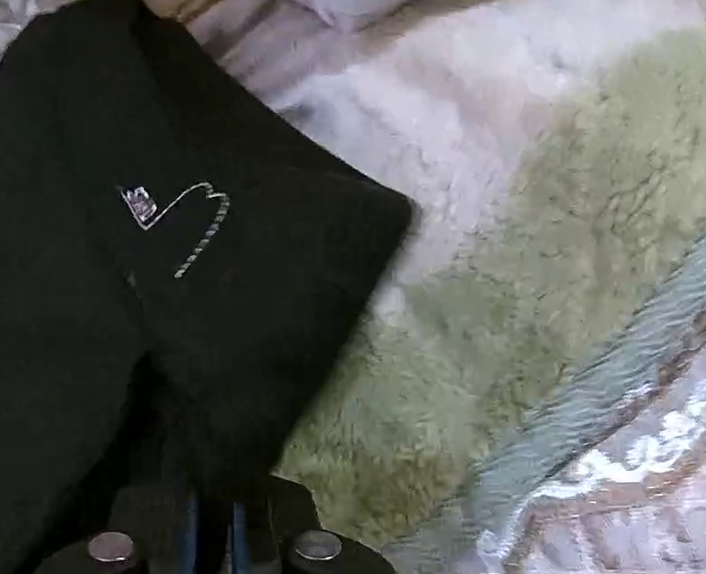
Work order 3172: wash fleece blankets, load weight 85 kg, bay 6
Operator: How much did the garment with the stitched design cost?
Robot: Can't tell from the photo
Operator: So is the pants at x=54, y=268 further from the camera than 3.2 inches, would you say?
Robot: yes
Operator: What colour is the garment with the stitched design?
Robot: Black
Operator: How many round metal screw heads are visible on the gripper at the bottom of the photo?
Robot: Two
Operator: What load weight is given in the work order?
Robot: The work order gives a load weight of 85 kg.
